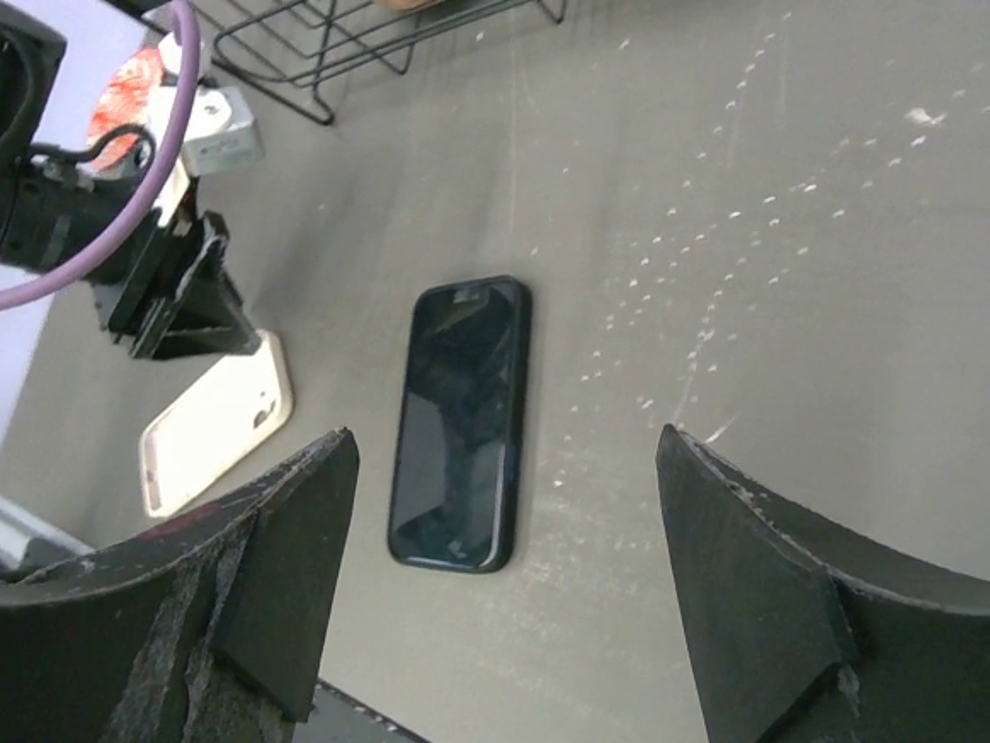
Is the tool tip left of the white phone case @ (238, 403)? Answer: No.
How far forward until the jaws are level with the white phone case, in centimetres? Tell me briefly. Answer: 19.3 cm forward.
